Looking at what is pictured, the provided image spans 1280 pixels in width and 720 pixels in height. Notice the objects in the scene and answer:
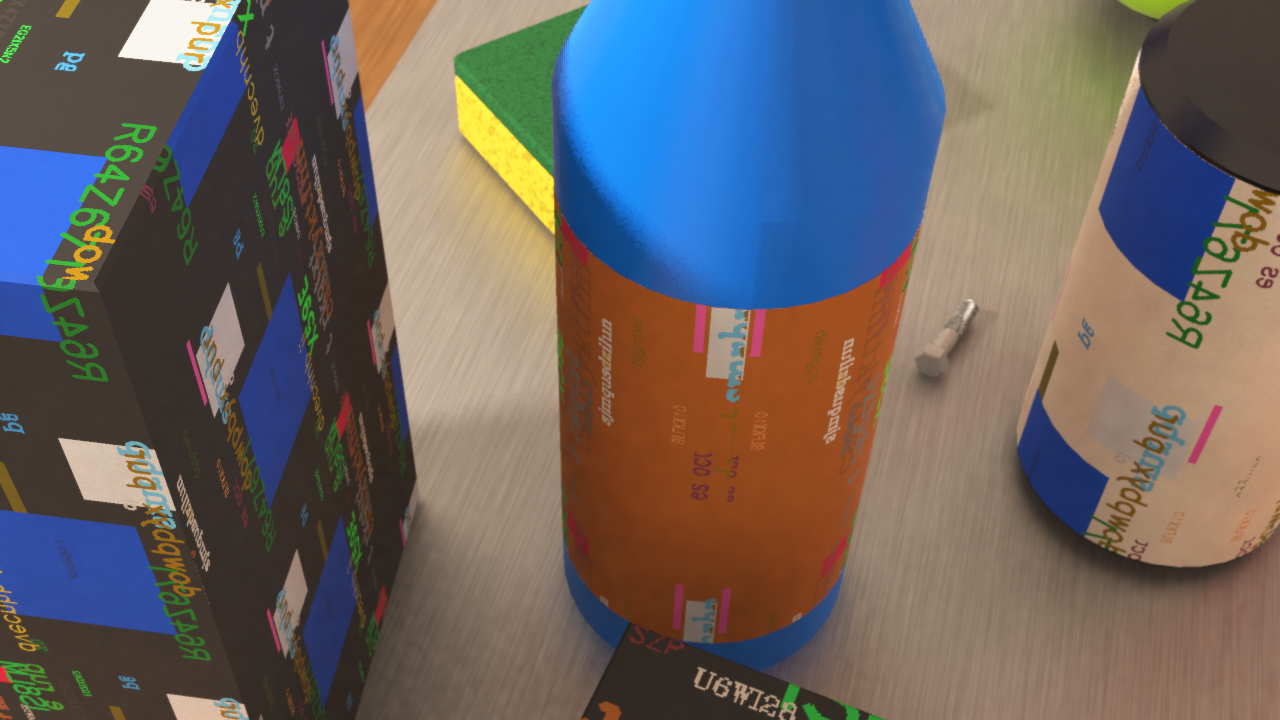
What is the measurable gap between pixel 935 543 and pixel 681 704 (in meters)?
0.119

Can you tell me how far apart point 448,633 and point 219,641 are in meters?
0.113

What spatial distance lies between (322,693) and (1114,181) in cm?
18.7

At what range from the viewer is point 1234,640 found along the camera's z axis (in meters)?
0.345

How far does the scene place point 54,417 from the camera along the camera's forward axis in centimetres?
19.4

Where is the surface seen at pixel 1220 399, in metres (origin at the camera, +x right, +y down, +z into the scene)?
(0.118, 0.008, 0.309)

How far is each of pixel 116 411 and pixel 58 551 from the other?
3.9 cm

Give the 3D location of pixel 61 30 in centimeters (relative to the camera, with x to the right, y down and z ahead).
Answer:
(-7.8, -4.5, 20.5)

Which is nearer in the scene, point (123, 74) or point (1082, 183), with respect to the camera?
point (123, 74)

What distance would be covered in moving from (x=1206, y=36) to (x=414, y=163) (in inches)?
9.17

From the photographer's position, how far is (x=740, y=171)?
0.750ft

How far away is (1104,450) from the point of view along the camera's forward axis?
336 mm

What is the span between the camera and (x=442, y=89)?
468 mm

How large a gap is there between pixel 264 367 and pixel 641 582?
0.106 m

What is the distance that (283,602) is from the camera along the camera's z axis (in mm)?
262

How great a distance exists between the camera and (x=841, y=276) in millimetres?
246

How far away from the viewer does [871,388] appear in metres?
0.281

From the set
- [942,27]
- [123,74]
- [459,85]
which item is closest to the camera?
[123,74]

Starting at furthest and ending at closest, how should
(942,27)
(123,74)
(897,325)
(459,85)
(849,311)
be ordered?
(942,27) → (459,85) → (897,325) → (849,311) → (123,74)

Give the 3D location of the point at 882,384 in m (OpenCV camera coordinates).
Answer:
(0.046, 0.005, 0.288)

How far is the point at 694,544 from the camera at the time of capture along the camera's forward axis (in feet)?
0.974

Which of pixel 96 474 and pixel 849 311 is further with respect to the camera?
pixel 849 311
